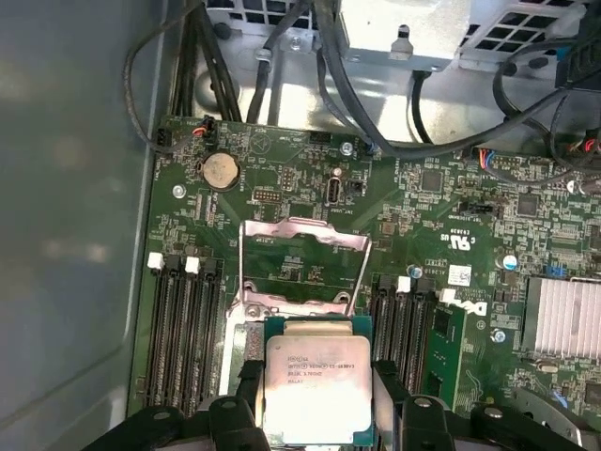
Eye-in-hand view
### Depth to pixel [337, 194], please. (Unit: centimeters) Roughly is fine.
21 cm

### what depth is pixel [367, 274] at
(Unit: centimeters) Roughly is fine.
22 cm

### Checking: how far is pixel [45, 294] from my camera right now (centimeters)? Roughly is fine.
14 cm

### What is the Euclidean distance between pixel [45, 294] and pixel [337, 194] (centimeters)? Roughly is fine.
14 cm

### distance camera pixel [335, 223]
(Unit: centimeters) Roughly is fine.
22 cm

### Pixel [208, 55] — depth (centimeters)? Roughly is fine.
22 cm

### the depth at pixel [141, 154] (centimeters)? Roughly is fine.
20 cm

